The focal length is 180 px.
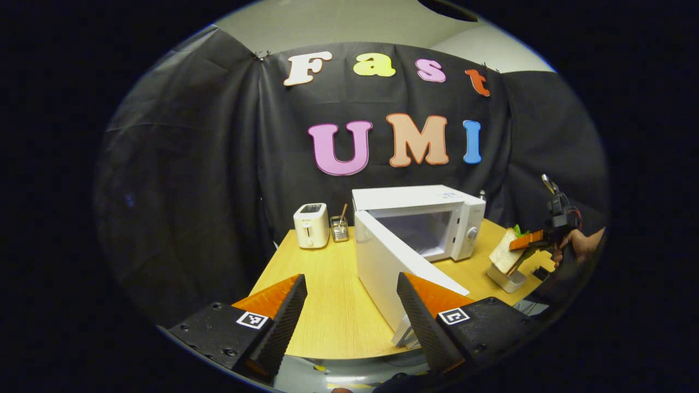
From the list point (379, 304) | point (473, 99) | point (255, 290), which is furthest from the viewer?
point (473, 99)

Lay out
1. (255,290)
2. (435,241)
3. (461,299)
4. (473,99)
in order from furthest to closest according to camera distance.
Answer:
(473,99)
(435,241)
(255,290)
(461,299)

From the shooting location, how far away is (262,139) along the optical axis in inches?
29.29

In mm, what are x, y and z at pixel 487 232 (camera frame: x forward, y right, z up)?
(625, 657, -166)

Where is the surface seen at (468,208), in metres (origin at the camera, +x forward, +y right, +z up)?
(0.418, 0.343, -0.022)

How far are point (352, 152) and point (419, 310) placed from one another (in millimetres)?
802

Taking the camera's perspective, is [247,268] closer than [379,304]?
No

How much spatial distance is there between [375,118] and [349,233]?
0.633 m

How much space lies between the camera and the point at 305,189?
852 mm

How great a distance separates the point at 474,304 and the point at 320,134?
859mm

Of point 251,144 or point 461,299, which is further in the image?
point 251,144

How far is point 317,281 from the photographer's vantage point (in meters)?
0.466

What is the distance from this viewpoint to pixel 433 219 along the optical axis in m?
0.574

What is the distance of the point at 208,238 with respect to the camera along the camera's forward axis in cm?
47.3

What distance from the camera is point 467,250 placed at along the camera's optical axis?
0.464 meters

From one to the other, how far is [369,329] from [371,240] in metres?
0.240

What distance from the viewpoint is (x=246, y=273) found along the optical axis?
2.093 feet

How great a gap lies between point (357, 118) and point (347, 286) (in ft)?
2.590

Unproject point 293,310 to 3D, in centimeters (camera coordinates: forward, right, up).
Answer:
(9.7, -4.0, -8.9)

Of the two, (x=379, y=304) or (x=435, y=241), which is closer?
(x=379, y=304)

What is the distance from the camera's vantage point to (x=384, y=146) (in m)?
0.788

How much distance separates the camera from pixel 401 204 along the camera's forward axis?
0.441 metres

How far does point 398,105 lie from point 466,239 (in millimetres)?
748
